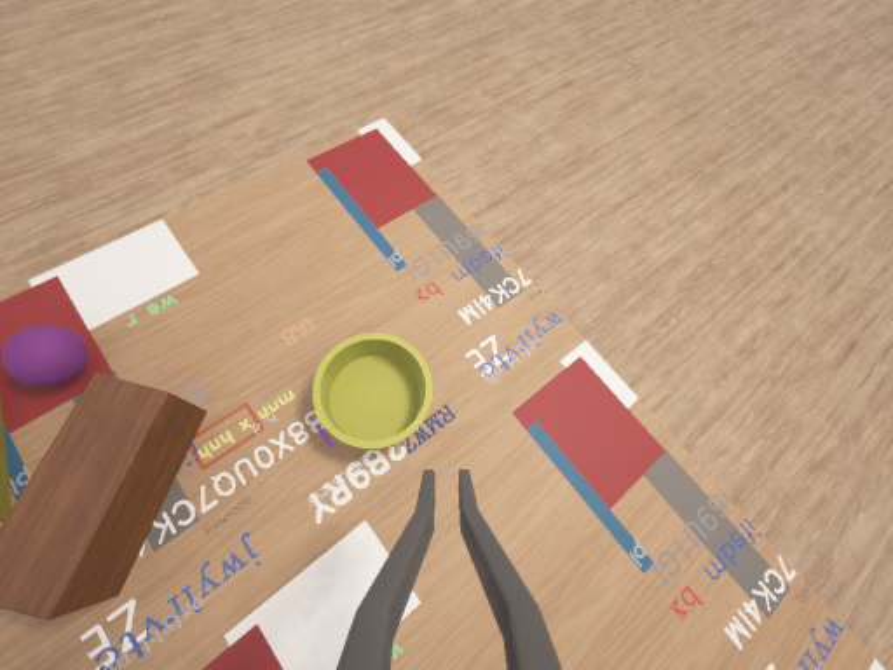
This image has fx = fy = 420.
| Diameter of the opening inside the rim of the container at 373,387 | 6.8 cm |
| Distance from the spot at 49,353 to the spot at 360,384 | 18.6 cm |
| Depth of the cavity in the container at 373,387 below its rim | 2.8 cm |
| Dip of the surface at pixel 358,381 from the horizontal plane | 0 deg |
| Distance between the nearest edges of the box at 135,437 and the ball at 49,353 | 3.8 cm |
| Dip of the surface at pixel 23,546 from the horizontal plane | 0 deg |
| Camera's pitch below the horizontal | 67 deg |
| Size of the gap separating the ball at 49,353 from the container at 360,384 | 15.1 cm |
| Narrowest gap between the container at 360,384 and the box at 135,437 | 7.5 cm |
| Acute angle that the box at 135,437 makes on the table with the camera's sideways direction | 76 deg |
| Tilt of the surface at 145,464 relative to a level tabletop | 90 deg |
